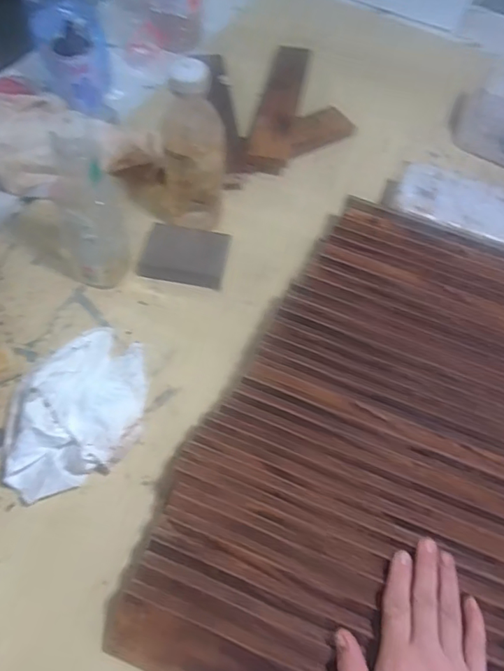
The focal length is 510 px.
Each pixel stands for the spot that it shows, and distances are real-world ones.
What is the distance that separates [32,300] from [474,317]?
1.653 ft

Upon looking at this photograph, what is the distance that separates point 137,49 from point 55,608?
849mm

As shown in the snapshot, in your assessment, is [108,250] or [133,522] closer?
[133,522]

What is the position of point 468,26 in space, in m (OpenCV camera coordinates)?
(0.448, -0.641, 1.084)

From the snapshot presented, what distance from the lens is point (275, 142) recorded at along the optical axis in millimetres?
750

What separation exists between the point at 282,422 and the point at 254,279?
21.8 cm

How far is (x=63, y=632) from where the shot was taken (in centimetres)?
43.2

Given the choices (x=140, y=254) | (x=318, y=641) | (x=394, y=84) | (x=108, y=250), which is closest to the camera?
(x=318, y=641)

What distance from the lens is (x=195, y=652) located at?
0.393m

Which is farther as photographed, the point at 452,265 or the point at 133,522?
the point at 452,265

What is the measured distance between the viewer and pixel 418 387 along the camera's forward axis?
51.6cm

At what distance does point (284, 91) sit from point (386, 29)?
0.364m

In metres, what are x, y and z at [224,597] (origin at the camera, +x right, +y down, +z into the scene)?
(-0.022, 0.213, 0.412)

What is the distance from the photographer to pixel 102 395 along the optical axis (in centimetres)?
50.6

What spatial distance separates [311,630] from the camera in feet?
1.329

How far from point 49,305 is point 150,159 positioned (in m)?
0.236

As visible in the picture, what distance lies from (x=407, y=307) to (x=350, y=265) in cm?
7.9

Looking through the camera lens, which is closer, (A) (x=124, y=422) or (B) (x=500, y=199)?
(A) (x=124, y=422)

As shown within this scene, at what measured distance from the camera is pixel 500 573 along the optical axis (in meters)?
0.428

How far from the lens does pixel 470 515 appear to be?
0.454m

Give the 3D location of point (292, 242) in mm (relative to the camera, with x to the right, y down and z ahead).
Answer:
(53, -122, 676)

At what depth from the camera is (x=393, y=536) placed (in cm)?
43.6

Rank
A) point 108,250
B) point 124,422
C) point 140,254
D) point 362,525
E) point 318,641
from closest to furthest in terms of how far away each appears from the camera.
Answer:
point 318,641, point 362,525, point 124,422, point 108,250, point 140,254
